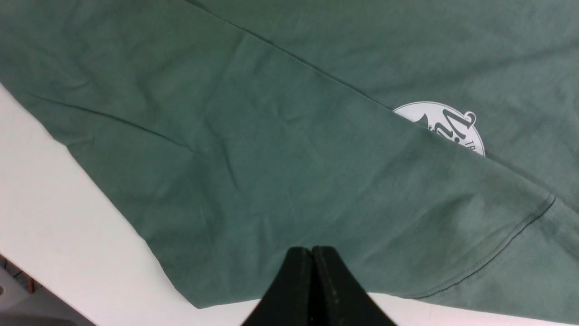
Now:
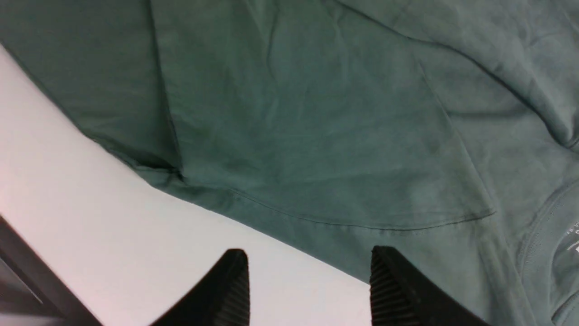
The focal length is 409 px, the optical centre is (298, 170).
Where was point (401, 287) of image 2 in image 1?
on the gripper
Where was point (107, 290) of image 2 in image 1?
out of view
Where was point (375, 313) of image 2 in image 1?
on the gripper
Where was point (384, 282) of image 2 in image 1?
on the gripper
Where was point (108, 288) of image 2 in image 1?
out of view
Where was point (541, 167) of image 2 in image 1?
out of view
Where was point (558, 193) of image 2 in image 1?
out of view
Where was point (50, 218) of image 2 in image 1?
[97, 288]
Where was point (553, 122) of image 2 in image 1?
out of view
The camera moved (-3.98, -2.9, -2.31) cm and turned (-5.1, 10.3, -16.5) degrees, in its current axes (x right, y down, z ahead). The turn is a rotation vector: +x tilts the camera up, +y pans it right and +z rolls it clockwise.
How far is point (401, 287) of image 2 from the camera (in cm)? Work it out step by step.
Match in image 1: it moves with the camera, so can't triangulate
Depth by eye: about 9.0 cm
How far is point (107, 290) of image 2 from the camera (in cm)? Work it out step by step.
Match in image 1: out of view, so can't triangulate
Depth by eye: about 32.5 cm
